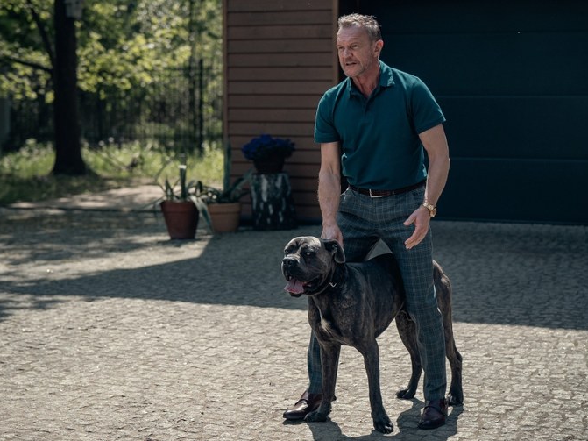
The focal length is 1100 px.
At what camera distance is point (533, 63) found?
12.8 meters

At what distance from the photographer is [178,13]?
37.5 metres

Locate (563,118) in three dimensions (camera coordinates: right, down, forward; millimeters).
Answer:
(3091, -1168, 12744)

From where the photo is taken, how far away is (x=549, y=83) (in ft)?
41.9

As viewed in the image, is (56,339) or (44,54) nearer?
(56,339)

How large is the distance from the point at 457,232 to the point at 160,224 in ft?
13.0

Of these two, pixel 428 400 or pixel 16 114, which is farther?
pixel 16 114

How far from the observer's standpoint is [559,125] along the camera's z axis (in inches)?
503

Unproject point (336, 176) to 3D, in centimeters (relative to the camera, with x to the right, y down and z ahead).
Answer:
(21, -22, 553)

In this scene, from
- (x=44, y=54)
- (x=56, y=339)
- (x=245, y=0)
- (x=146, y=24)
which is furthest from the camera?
(x=146, y=24)

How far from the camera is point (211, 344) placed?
24.5 ft

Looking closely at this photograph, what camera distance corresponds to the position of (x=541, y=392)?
613 centimetres

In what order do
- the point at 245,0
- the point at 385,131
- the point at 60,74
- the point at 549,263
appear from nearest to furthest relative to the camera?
the point at 385,131, the point at 549,263, the point at 245,0, the point at 60,74

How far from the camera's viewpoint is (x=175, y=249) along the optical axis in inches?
471

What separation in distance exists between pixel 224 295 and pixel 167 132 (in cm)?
1745

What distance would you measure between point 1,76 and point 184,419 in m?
20.3

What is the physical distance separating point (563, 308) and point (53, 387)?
4039mm

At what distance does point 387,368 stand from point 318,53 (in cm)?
712

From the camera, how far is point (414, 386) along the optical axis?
239 inches

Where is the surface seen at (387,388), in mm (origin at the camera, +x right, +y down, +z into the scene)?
(532, 956, 6275)

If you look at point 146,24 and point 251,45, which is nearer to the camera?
point 251,45

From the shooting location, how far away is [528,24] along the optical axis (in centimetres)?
1277

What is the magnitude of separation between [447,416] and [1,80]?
21271 mm
